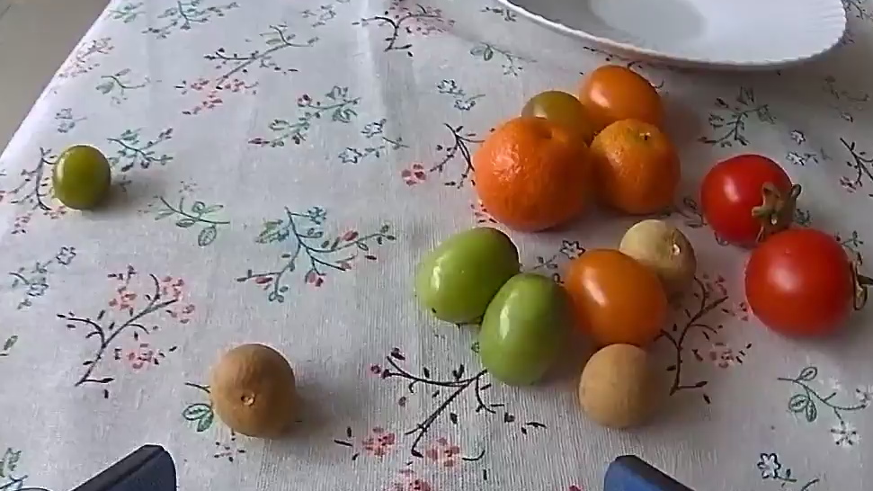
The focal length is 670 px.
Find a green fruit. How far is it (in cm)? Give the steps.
Pixel: (457, 277)
Edges: (432, 312), (497, 230)
Size in pixels = √((497 - 432)² + (312 - 230)²) = 105 px
True size ≈ 3.4 cm
Depth = focal length × true size / size in pixels = 670 × 3.4 / 105 = 21.7 cm
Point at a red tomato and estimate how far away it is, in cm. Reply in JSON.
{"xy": [747, 196], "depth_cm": 21.4}
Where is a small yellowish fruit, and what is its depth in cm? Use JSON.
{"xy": [652, 241], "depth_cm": 21.2}
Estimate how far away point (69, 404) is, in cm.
21.2
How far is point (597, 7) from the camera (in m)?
0.33
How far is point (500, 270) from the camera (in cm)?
21.1
